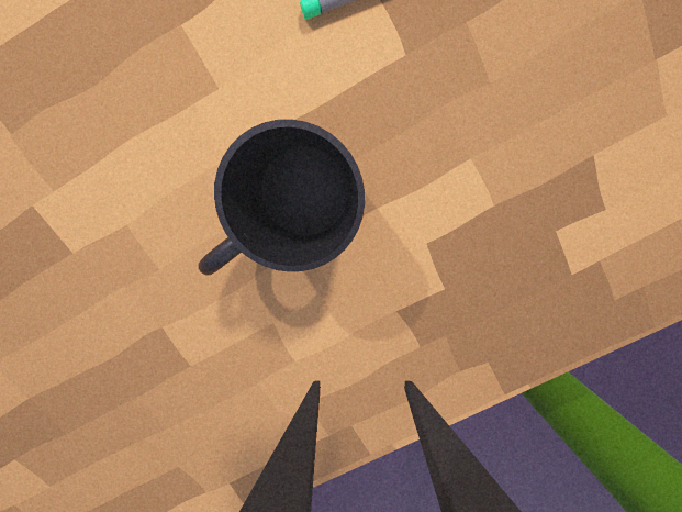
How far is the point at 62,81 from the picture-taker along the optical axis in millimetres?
180

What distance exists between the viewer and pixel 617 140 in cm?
20.1

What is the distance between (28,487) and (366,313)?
13.78 inches

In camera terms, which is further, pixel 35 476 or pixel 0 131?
pixel 35 476

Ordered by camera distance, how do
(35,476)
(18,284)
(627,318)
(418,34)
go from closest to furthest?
(418,34) → (18,284) → (627,318) → (35,476)

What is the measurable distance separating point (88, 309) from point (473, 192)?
0.991 feet

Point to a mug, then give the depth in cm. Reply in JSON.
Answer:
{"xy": [286, 198], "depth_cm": 20.0}

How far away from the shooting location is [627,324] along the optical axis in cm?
24.0

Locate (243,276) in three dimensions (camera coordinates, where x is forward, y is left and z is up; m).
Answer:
(0.217, 0.074, -0.016)

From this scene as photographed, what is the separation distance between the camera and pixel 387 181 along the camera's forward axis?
203mm

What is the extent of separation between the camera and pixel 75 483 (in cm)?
26.3

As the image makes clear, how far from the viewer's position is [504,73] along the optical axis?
188 millimetres

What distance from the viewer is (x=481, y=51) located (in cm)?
18.4

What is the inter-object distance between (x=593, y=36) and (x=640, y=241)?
0.15m

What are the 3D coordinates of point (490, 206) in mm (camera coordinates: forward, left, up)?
(210, -109, 36)

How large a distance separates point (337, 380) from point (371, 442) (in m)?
0.07

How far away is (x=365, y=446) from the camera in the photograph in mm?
264

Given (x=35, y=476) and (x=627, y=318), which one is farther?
(x=35, y=476)
